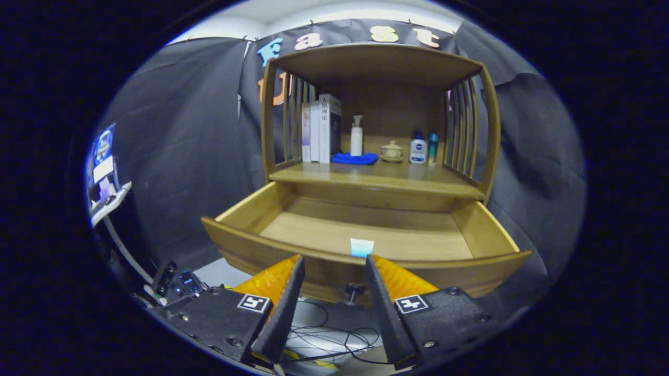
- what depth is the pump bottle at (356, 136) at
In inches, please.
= 23.6
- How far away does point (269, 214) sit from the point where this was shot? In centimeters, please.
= 38.3
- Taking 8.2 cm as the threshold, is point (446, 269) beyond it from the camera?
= Yep
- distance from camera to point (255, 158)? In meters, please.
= 1.075
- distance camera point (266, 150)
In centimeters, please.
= 37.1
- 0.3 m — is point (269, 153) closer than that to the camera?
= Nope
